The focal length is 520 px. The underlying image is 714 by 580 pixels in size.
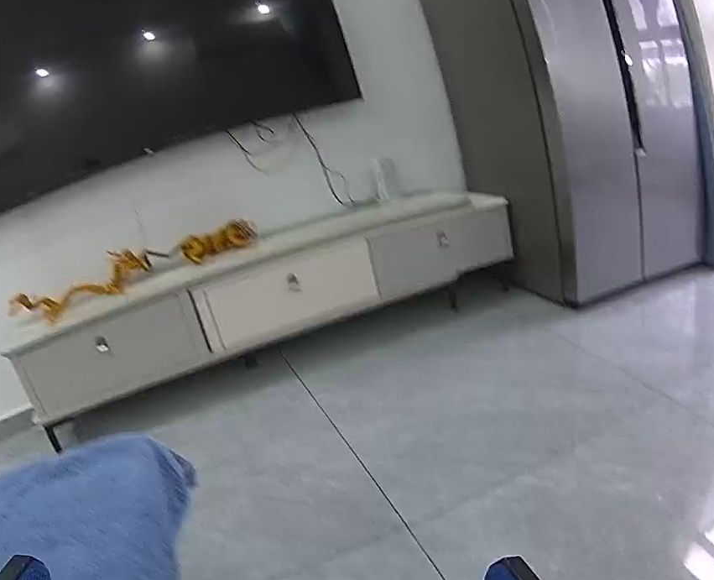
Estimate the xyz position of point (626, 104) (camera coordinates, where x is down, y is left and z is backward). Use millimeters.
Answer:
(-724, -988, -1621)

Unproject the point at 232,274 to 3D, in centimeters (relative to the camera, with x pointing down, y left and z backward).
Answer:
(-5.5, 38.5, -159.7)

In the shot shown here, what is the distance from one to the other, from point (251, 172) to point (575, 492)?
1.468m

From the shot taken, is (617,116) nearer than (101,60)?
No

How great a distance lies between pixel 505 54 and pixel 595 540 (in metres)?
1.495

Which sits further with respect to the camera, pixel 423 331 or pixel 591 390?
pixel 423 331

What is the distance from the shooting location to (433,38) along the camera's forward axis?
194.3 centimetres

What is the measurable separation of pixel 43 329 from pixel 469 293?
1.585 m

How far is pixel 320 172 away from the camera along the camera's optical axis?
1.928 metres

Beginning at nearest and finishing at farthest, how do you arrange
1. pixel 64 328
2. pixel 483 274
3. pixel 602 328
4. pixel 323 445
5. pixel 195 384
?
pixel 323 445 < pixel 64 328 < pixel 602 328 < pixel 195 384 < pixel 483 274

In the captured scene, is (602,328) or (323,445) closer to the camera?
(323,445)

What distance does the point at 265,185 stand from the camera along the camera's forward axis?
1.859 m

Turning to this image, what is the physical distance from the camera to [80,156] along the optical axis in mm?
1529

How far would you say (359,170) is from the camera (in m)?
1.983

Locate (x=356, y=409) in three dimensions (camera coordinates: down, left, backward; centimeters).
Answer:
(32.7, 0.0, -140.2)

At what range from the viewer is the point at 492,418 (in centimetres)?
124.8

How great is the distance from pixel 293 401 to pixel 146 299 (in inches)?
21.80

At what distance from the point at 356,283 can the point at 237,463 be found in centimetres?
75.9

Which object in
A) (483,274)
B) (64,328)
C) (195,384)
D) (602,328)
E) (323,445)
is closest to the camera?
(323,445)

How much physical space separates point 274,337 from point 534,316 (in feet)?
2.974

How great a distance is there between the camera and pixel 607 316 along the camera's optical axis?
1.672 metres

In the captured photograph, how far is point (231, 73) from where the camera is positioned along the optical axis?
5.455 feet

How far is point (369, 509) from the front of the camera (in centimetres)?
100.7
